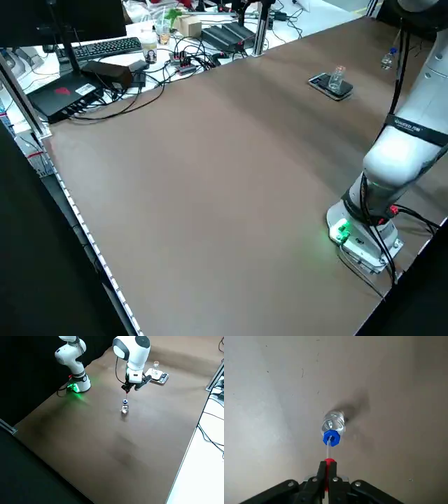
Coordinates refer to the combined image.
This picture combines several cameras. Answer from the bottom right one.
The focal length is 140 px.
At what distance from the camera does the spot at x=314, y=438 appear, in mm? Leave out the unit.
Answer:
396
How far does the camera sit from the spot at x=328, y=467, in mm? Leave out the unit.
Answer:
137
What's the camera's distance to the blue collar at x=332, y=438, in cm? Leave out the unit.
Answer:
27.9
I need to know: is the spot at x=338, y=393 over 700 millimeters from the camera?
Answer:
No
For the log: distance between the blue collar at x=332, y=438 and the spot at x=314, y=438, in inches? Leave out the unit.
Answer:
5.1
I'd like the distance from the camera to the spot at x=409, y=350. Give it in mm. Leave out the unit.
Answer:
306
